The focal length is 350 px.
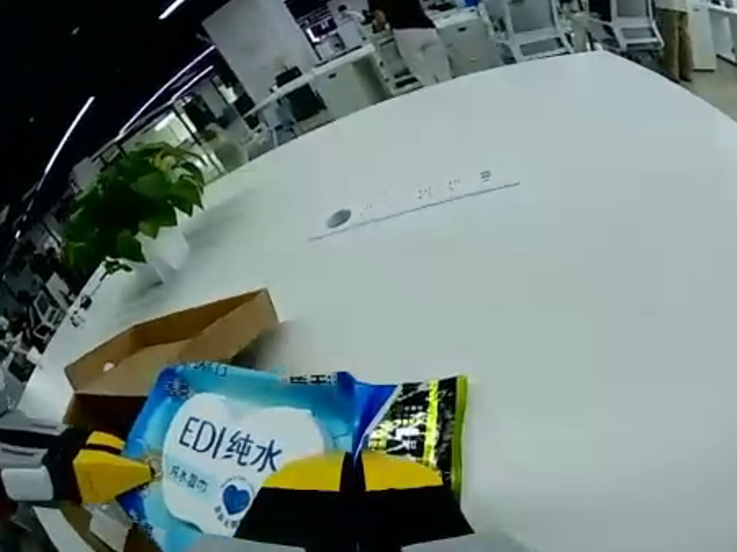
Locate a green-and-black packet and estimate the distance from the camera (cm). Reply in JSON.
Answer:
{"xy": [423, 411], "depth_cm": 23.3}

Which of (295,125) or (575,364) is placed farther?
(295,125)

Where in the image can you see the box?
(167,343)

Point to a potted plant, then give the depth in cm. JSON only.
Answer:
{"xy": [126, 202], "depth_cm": 54.4}

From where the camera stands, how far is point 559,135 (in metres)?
0.413

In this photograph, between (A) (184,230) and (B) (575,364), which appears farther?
(A) (184,230)

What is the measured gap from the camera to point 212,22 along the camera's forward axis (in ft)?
12.999

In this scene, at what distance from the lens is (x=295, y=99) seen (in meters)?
4.346

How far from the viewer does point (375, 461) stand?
0.096m

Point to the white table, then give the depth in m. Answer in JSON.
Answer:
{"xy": [596, 290], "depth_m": 0.236}

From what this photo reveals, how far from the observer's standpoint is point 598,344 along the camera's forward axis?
0.206 m

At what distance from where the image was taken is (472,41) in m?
2.144

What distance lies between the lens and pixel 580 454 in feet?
0.534

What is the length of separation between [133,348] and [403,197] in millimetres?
474

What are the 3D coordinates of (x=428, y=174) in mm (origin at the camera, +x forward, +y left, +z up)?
(475, -86, 146)

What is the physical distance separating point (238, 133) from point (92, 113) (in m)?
2.757

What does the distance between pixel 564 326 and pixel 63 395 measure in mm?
1032

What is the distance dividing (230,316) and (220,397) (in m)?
0.140

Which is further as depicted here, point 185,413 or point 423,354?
point 423,354

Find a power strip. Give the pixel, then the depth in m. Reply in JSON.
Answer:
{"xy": [413, 199], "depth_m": 0.444}

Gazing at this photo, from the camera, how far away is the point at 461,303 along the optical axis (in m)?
0.291

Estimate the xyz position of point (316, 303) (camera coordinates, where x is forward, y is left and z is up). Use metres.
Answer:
(0.378, 0.057, -0.031)
